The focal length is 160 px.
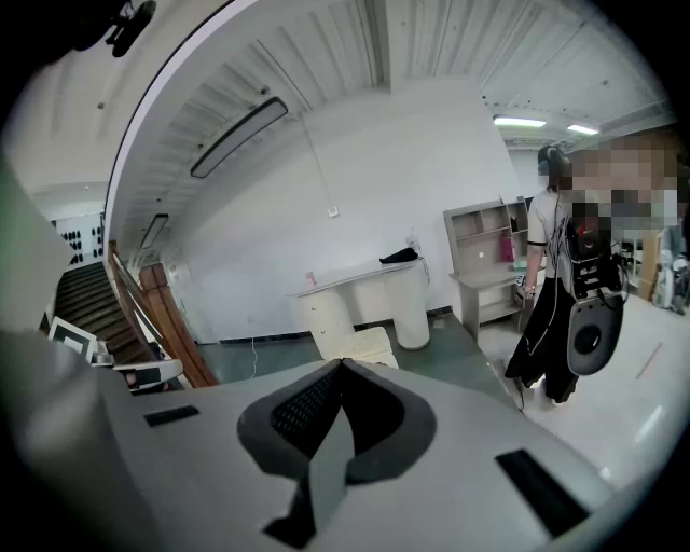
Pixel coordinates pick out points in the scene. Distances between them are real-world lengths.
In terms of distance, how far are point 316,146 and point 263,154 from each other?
66.1 cm

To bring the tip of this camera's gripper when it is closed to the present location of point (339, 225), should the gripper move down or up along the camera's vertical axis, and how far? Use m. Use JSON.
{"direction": "up", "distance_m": 0.555}

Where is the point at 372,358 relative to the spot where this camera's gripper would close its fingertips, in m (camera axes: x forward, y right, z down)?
(0.682, 0.154, 0.368)

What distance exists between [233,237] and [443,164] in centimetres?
249.8

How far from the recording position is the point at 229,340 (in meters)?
2.43

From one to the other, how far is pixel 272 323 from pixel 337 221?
62.27 inches

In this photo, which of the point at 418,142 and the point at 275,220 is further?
the point at 275,220

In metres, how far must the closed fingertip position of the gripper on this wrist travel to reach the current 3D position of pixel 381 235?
1.48

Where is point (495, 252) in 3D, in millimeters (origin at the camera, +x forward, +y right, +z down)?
(1227, 1457, -238)

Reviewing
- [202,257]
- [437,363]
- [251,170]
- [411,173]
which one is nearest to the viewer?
[437,363]

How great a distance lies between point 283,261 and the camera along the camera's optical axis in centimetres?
177.3

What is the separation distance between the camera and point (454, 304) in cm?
147.7

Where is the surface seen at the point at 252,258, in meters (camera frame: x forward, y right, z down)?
(1.859, -1.132, -0.239)

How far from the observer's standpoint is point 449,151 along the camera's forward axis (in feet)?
3.68

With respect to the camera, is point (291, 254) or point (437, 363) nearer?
point (437, 363)

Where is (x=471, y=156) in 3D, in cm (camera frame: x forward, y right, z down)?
(107.6, 118.9, -112.7)

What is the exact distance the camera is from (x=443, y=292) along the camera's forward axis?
148.1 centimetres

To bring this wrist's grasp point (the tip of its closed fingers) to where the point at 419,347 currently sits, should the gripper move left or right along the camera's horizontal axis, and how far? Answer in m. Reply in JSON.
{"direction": "right", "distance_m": 0.621}

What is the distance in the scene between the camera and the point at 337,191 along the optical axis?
4.772ft

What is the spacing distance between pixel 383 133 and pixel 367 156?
0.962 ft

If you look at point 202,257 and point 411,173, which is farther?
point 202,257

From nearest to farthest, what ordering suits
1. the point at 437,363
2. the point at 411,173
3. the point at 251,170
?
the point at 437,363 < the point at 411,173 < the point at 251,170

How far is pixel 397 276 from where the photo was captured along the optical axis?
1.10 m

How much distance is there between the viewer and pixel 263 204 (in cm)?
165.3

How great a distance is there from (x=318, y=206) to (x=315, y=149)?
0.61 metres

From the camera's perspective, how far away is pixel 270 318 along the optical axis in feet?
6.71

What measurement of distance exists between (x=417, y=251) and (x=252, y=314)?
86.35 inches
